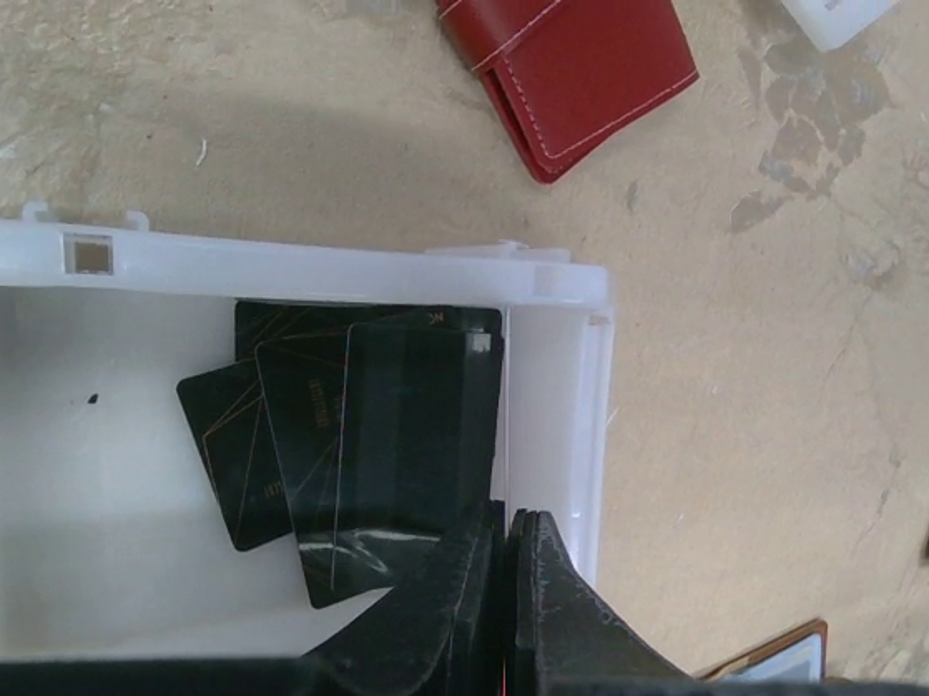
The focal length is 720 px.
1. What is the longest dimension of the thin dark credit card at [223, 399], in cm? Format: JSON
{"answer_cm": 5.2}
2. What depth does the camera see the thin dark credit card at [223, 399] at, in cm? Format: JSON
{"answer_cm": 19.7}
